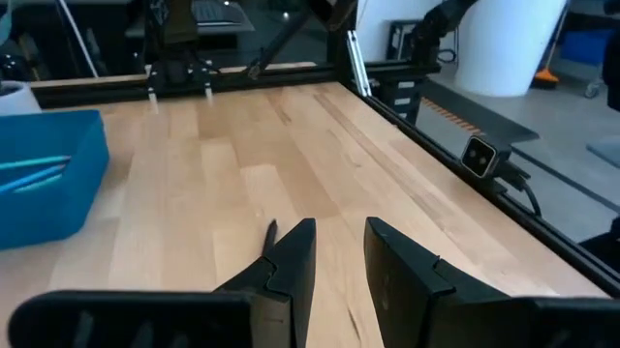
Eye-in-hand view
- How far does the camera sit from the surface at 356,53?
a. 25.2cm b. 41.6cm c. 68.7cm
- c.
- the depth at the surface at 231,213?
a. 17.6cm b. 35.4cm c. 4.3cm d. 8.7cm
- b.
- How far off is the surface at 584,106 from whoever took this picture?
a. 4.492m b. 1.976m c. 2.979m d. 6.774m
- c.
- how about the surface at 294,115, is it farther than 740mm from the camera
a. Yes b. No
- b.
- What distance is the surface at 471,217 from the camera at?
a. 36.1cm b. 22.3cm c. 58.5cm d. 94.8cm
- a.
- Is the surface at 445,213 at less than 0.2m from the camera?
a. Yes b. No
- b.
